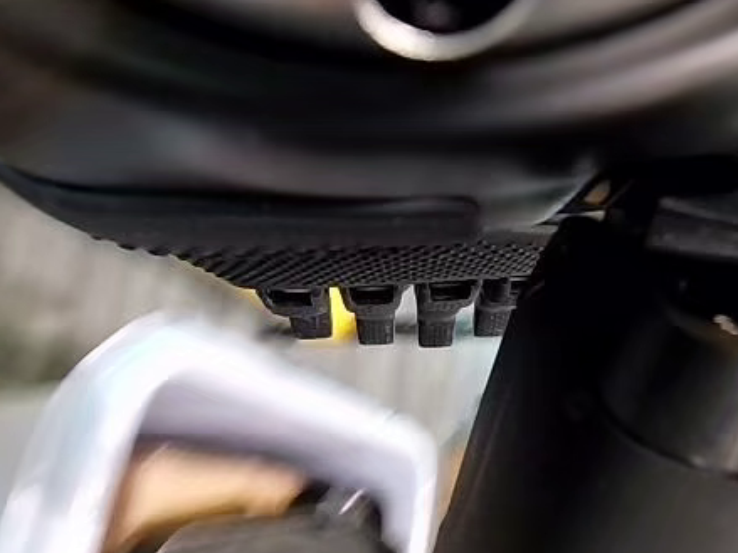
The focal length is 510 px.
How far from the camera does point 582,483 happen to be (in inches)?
2.41

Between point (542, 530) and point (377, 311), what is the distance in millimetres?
77

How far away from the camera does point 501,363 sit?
2.98 inches

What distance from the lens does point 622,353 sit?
5.7 cm

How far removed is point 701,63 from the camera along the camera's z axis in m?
0.04

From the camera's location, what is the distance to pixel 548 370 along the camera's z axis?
0.213ft

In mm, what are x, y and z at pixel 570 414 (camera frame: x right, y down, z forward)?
(26, 18, 62)

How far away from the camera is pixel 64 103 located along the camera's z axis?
5.4 cm

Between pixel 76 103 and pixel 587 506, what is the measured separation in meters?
0.07

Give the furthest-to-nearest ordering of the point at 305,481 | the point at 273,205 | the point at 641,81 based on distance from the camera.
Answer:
the point at 305,481 > the point at 273,205 > the point at 641,81

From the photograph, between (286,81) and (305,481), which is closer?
(286,81)

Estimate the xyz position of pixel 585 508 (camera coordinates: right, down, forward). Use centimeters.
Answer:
(2.8, 3.0, 6.1)

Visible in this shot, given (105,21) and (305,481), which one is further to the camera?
(305,481)

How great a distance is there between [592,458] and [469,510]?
0.02 metres

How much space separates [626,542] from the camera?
0.06m

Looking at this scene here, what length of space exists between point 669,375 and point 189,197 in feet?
0.20

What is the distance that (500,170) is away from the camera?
0.185 feet

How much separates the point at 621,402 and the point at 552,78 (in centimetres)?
3.7

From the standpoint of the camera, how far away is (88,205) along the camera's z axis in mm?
67

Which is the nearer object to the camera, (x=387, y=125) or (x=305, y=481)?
(x=387, y=125)

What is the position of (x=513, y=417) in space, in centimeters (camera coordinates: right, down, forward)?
(2.1, 2.0, 6.9)

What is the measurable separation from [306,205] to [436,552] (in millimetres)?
62

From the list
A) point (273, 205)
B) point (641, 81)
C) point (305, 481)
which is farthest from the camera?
point (305, 481)
